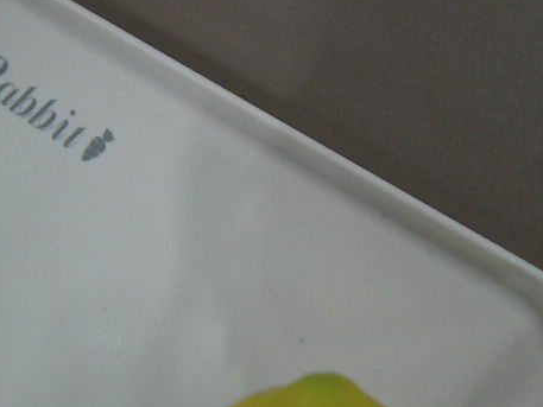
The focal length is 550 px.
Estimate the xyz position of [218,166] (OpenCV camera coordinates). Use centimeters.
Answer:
(-2.0, -1.4, 20.7)

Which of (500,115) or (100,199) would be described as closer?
(500,115)

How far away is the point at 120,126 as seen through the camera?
21.9cm

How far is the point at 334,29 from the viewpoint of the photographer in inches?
7.77

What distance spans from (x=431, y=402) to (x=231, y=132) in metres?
0.118

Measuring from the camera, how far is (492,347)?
0.586 feet

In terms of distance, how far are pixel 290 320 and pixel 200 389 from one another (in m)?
0.046

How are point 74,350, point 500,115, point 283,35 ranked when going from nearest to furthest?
point 500,115 < point 283,35 < point 74,350

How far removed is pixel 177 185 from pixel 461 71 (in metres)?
0.109

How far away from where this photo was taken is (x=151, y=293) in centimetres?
21.4

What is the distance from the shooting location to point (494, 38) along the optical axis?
18.3cm

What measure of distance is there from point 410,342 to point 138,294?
0.343 ft

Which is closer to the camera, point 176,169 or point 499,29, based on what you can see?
point 499,29

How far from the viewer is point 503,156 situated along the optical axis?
181 millimetres

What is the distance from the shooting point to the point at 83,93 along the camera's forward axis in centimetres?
22.4

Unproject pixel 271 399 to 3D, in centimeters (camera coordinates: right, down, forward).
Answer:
(0.0, 5.4, 14.9)

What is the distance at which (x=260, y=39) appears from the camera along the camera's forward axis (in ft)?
0.673

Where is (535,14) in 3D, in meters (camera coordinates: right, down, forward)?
(0.084, -0.060, 0.179)

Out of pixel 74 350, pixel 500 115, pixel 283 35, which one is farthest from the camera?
pixel 74 350

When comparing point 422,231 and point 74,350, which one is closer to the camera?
point 422,231

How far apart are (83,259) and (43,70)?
0.266 feet

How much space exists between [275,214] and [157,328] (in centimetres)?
6.6

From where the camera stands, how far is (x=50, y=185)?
228 millimetres
